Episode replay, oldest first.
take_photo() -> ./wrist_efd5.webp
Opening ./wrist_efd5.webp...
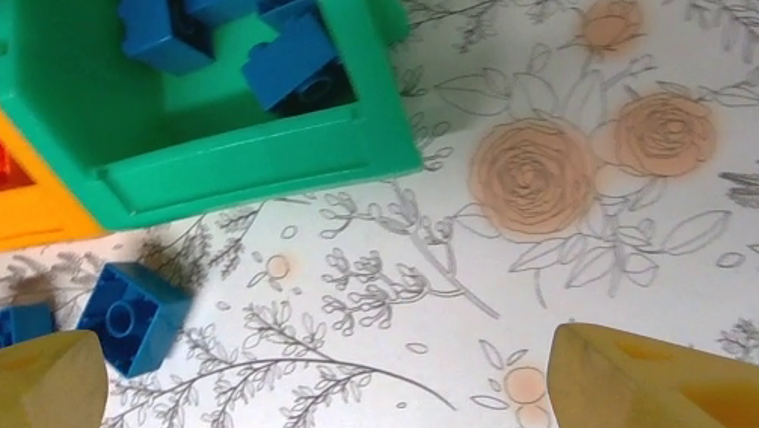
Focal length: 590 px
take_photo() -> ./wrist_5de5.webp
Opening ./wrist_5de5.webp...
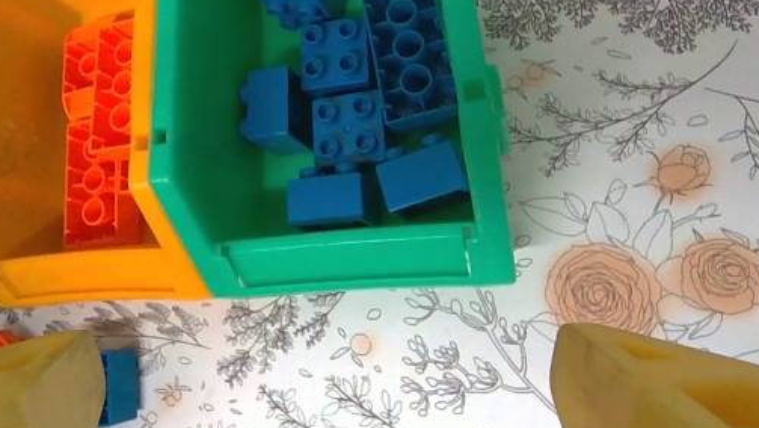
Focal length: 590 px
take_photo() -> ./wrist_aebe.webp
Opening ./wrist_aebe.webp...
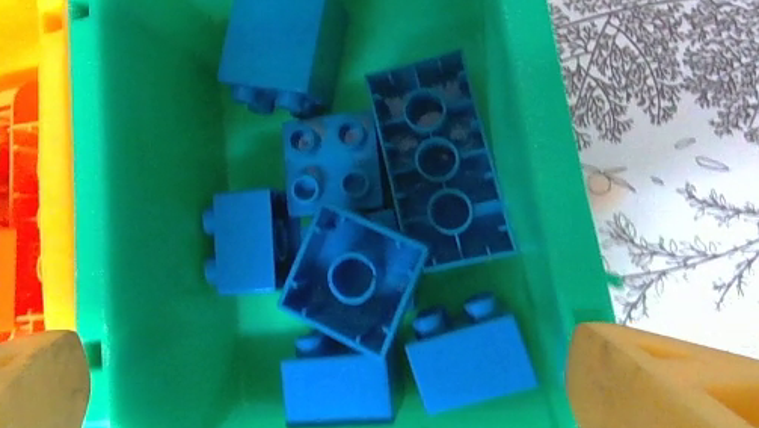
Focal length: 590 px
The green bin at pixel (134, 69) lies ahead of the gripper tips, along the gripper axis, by 0.09 metres.
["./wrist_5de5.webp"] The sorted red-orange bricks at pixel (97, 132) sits 0.21 metres from the gripper's fingertips.
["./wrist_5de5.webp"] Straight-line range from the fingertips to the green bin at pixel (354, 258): 0.13 metres.
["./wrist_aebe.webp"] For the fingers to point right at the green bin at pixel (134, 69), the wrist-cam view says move up.
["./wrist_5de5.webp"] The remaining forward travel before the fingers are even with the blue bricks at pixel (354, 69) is 0.17 metres.
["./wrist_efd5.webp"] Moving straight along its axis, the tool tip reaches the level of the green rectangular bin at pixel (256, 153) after 0.10 metres.
